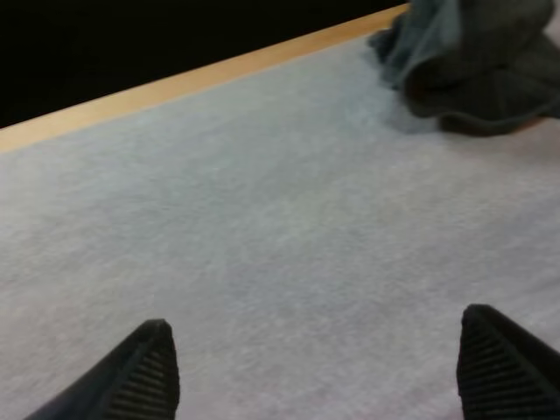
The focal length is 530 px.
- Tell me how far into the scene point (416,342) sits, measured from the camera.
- 424 mm.
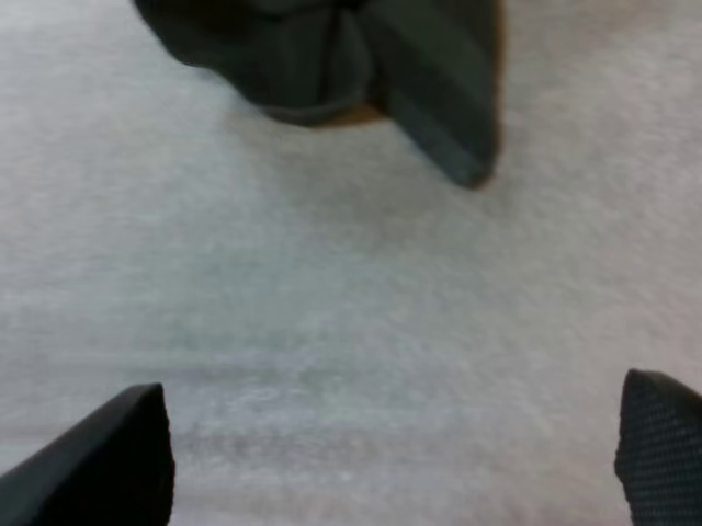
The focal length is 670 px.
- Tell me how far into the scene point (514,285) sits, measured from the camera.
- 409 mm.
